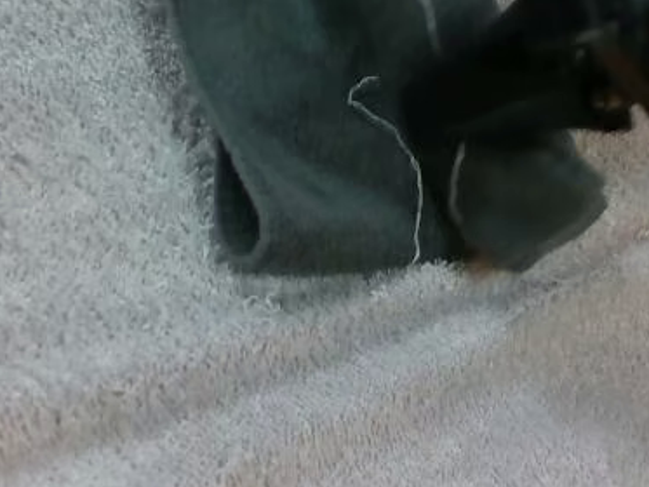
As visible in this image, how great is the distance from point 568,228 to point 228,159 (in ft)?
0.47

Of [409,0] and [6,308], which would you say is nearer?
[6,308]

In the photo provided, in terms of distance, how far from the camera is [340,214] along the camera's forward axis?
38.3 centimetres

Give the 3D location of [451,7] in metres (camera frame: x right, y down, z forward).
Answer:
(0.051, -0.096, 0.425)

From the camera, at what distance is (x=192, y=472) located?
1.096 feet

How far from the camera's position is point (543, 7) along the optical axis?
1.012ft

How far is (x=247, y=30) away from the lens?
0.39 meters

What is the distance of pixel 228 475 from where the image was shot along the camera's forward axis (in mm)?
340

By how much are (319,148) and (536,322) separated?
118 mm

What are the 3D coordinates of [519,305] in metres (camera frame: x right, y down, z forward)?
(0.079, 0.025, 0.426)

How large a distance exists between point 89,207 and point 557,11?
15.9 cm

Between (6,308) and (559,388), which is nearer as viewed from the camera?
(6,308)

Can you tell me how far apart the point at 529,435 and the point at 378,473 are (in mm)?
73

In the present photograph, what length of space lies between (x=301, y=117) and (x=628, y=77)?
0.13 m

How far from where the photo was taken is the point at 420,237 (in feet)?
1.32

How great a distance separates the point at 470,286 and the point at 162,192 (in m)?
0.13

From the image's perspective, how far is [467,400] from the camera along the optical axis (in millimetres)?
397

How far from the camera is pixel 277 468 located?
34.9cm

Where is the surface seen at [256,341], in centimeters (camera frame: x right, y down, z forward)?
(-2.3, 3.3, 35.9)

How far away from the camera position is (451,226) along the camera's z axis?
41.3cm
